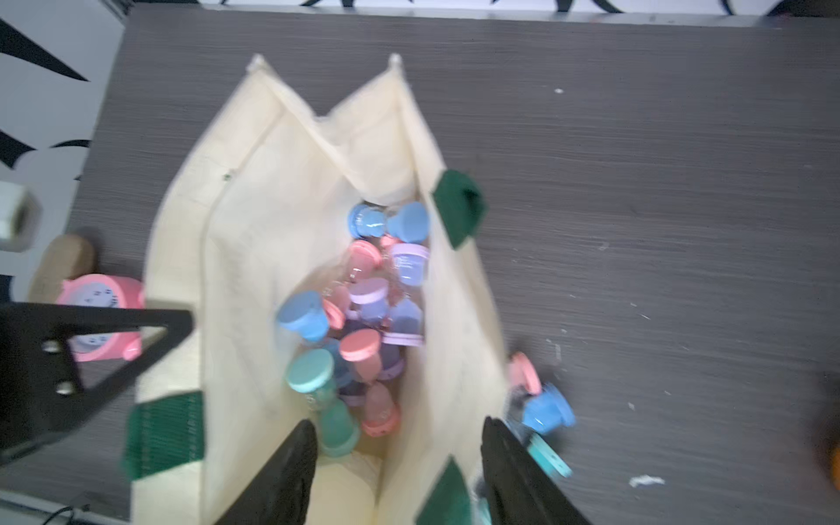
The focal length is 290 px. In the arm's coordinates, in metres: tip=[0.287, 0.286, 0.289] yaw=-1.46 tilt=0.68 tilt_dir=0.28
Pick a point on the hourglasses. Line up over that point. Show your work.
Hourglasses: at (361, 344)
Going straight down, the gripper lands at: (441, 356)
Offset right in the picture ≈ -0.074 m
Offset up in the picture ≈ 0.016 m
Picture right, in the arm's axes = (cos(yaw), sin(yaw)) = (cos(-1.46), sin(-1.46)) = (0.111, -0.994)
Picture up, in the arm's axes = (-sin(yaw), cos(yaw)) = (0.994, 0.111)
Move = offset right · picture right + offset up · picture up = -0.074 · (0.111, -0.994) + 0.016 · (0.994, 0.111) = (0.008, 0.075) m
New position = tip + move = (0.287, 0.286) + (0.008, 0.075) = (0.295, 0.361) m
Distance to move = √(0.008² + 0.075²) = 0.075 m
Lined up before moving (within 0.02 m)? 0.075 ≥ 0.02, so no
